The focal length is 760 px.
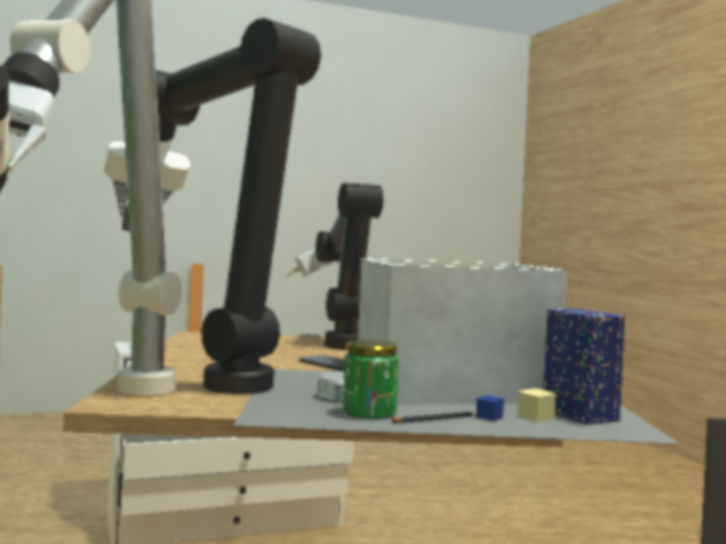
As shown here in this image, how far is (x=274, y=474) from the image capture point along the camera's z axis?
2653mm

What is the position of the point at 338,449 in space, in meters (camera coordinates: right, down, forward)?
(-0.086, 0.619, 2.695)

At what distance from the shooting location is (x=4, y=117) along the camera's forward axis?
2.559 ft

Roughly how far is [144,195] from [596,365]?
2.368ft

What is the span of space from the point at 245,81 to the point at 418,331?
0.490 meters

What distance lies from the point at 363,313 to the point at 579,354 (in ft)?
1.273

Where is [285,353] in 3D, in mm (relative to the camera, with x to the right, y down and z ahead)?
(-168, 175, 1651)

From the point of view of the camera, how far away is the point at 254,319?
1.245 meters

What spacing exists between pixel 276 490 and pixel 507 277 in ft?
5.551

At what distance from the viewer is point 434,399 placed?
3.994ft

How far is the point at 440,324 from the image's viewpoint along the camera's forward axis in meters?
1.212

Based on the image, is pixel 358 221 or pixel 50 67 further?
pixel 358 221

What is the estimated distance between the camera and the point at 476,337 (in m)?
1.228

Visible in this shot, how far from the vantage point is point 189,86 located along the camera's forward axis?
1265 millimetres

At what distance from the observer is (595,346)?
44.29 inches
